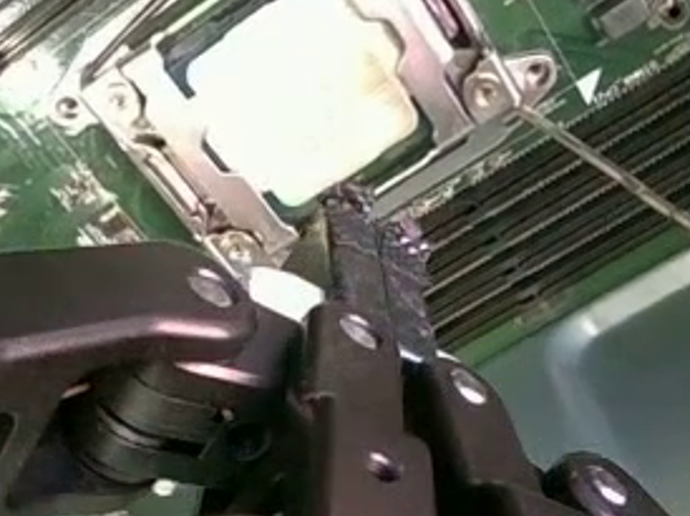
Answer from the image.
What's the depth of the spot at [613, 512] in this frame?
11.2 centimetres
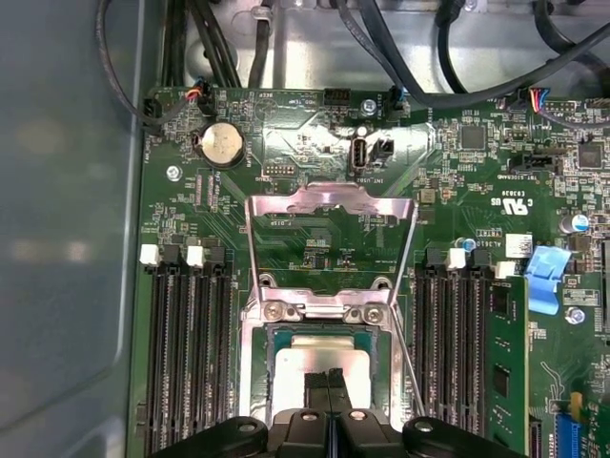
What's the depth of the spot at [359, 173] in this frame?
18.4 centimetres
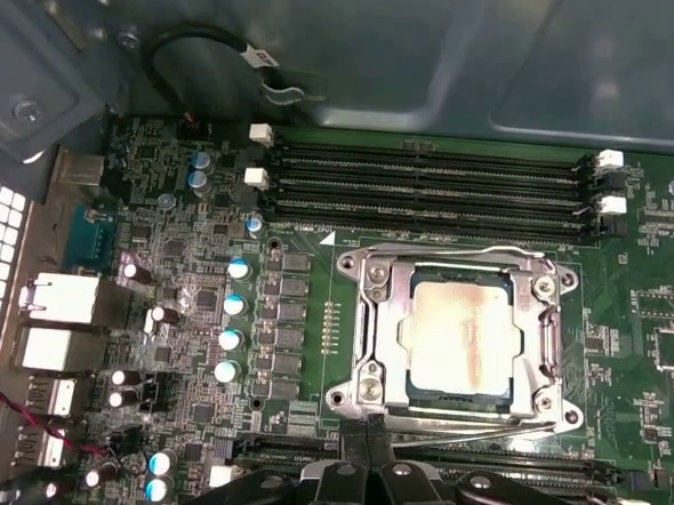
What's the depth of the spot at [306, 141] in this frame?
20.7 centimetres
